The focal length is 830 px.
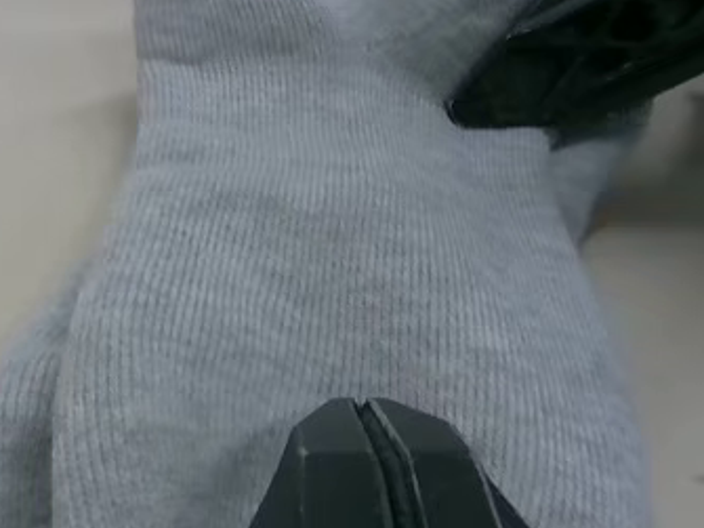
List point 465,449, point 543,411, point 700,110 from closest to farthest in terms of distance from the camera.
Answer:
point 465,449 → point 543,411 → point 700,110

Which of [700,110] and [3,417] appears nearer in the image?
[3,417]

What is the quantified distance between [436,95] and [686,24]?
4.9 centimetres

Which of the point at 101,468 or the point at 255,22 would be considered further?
the point at 255,22

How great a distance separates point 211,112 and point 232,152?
0.52 inches

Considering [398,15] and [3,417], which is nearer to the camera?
[3,417]

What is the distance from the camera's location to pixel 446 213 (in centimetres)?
14.1

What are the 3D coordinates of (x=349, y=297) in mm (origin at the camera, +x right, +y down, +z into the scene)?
(-1, 5, 118)

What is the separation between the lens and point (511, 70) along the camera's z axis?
0.550 feet

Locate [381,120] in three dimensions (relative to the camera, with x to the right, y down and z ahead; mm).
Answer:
(5, -26, 158)

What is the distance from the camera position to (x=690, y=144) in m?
0.217

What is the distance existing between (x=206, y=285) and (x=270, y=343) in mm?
12

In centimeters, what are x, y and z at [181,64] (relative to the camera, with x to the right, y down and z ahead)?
(-3.3, -3.8, 15.9)

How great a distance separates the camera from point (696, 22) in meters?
0.170

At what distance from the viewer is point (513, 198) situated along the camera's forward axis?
6.05 inches

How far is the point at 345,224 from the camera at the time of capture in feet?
0.430

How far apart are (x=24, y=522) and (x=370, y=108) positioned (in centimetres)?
10.2

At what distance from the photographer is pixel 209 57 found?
0.520ft

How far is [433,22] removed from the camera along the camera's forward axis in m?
0.169

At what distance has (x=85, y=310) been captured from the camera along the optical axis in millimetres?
101

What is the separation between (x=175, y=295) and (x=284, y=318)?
0.050 ft

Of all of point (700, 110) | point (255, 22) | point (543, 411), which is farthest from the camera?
point (700, 110)

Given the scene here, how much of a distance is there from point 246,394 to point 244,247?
28 millimetres
